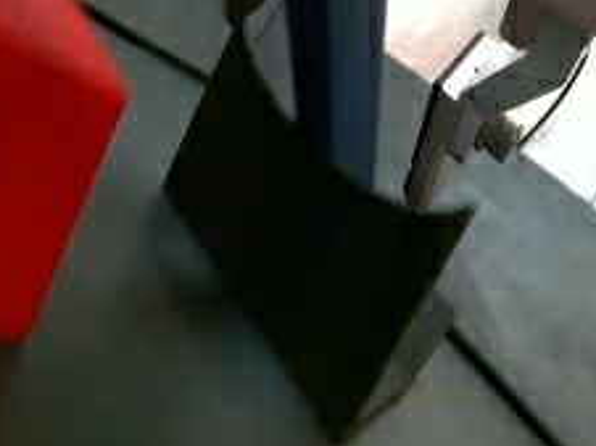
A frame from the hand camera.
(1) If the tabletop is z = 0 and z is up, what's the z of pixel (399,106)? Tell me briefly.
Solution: Its height is 105 mm.
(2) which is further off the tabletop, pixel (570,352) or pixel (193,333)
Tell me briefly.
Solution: Pixel (570,352) is higher.
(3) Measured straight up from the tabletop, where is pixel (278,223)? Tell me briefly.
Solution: Its height is 29 mm.
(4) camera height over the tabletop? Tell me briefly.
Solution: It's 73 mm up.
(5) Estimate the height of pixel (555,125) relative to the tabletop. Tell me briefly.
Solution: Its height is 202 mm.
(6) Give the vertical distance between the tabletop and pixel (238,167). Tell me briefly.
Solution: Its height is 31 mm.
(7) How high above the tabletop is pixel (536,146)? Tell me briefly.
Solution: Its height is 174 mm.
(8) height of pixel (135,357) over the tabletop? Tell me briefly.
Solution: Its height is 0 mm.
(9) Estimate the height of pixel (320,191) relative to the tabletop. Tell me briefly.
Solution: Its height is 47 mm.
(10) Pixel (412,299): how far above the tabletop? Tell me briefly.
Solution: Its height is 45 mm.
